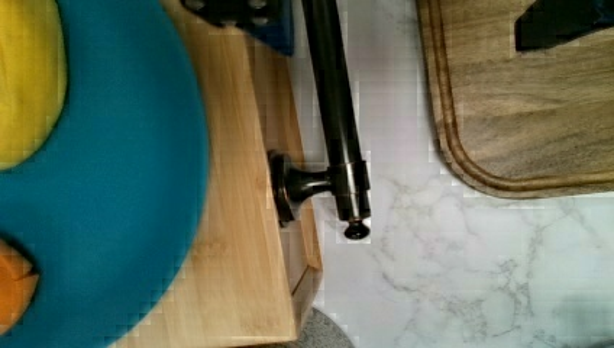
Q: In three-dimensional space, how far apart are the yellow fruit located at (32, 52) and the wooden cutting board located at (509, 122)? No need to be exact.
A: Around 12 inches
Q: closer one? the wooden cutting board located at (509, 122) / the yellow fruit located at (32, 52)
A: The yellow fruit
